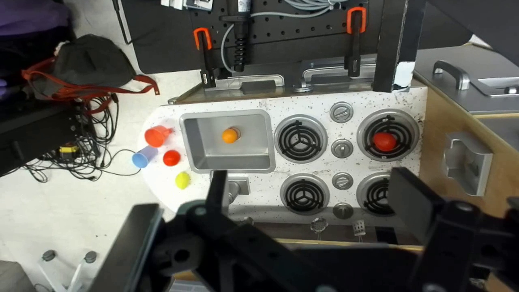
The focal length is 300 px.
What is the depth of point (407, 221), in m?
0.145
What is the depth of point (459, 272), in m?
0.075
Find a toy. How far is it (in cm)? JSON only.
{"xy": [384, 141], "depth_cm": 69.0}
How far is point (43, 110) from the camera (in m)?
1.450
